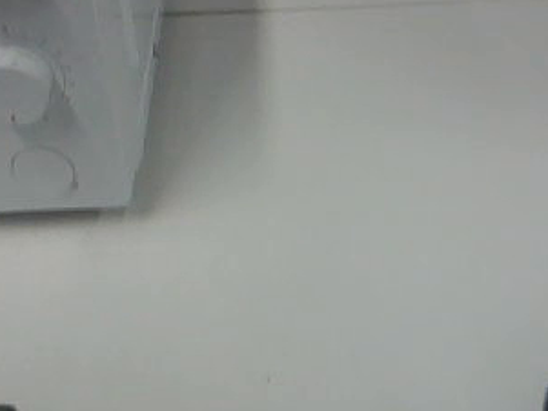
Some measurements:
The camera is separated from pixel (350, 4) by 70.2 cm.
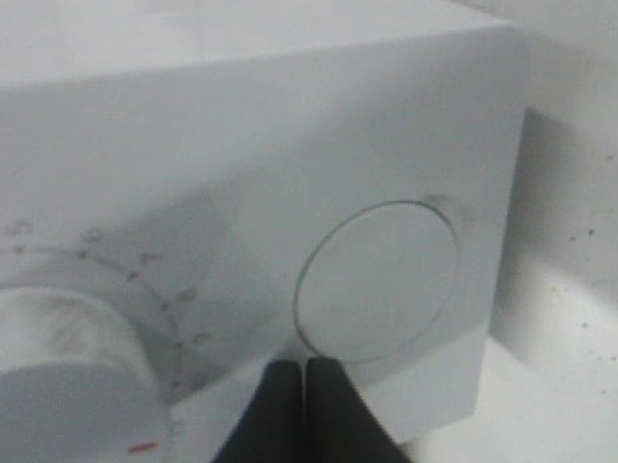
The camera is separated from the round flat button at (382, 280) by 12.3 cm.
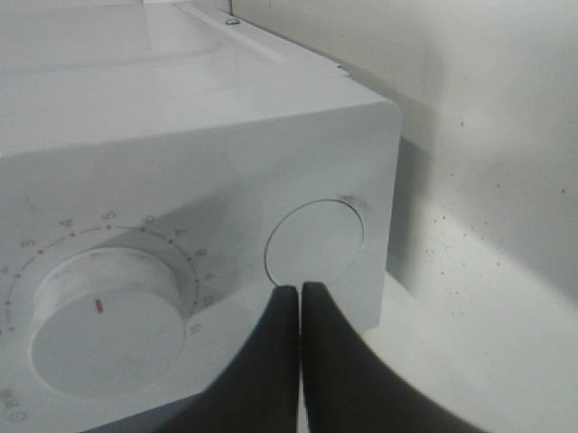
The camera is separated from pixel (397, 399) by 6.8 cm.
